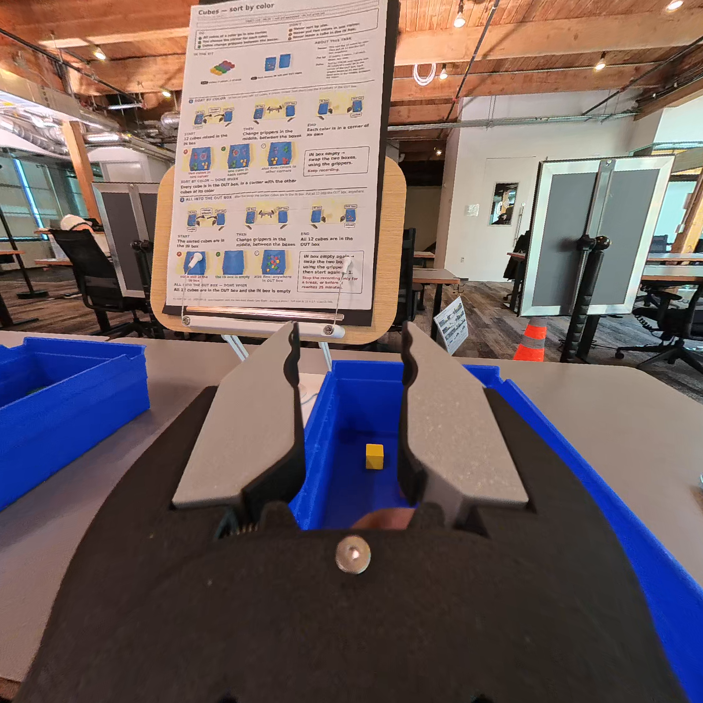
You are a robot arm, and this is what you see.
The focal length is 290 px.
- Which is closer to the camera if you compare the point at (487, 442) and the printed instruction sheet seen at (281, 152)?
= point at (487, 442)
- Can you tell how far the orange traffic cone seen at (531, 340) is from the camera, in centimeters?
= 167.7
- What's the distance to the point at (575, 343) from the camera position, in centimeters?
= 65.1
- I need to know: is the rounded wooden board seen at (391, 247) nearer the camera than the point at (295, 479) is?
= No
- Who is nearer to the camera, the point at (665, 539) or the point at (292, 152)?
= point at (665, 539)
